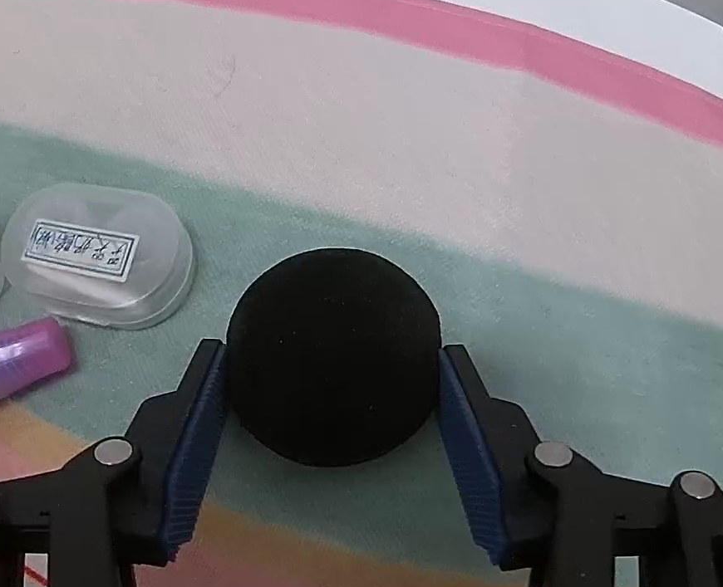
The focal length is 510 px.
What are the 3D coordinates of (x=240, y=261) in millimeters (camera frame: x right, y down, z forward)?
(-34, -9, 140)

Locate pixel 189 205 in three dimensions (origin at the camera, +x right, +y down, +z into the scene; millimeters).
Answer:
(-51, -26, 145)

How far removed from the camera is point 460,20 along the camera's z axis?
0.602ft

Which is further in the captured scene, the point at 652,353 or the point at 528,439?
the point at 652,353

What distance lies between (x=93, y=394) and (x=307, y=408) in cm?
5.9

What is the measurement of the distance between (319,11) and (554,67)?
9.7 cm

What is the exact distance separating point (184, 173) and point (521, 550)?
0.14m

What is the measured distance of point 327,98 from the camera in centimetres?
16.3

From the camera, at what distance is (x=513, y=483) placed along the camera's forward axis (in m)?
0.08

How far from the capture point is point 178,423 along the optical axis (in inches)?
3.55

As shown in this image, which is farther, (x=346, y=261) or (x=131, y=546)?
(x=346, y=261)

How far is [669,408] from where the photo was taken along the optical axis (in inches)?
5.13

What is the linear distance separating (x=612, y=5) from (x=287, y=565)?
0.26 meters

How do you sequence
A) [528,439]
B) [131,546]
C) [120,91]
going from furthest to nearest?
[120,91] → [528,439] → [131,546]

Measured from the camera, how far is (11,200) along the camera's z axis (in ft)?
0.46

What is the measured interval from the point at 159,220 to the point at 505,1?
17.2cm

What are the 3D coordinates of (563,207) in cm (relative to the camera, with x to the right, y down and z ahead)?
(6.4, -2.6, 15.3)

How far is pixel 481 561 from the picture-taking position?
0.374ft

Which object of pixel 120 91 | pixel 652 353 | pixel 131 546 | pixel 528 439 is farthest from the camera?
pixel 120 91

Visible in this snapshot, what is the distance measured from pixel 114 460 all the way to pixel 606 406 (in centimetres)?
12.2

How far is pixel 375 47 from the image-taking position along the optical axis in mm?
174

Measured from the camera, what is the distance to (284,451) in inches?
4.51

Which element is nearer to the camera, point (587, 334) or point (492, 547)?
point (492, 547)
